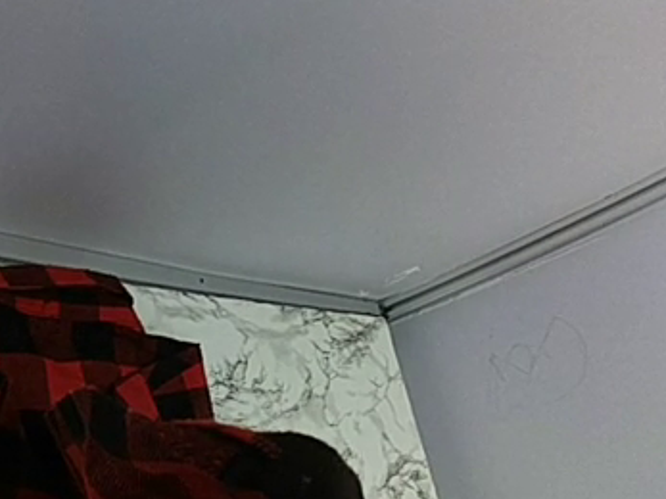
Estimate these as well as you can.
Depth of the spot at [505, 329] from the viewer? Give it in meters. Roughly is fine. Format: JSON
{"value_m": 0.89}
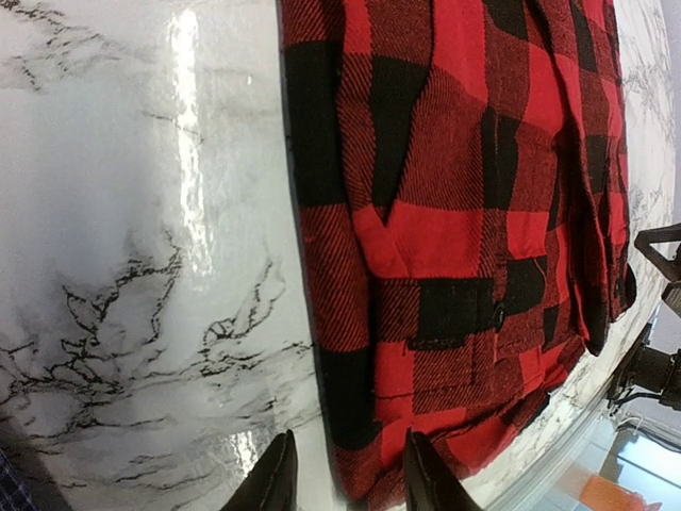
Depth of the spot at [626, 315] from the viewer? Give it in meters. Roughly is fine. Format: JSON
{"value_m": 0.32}
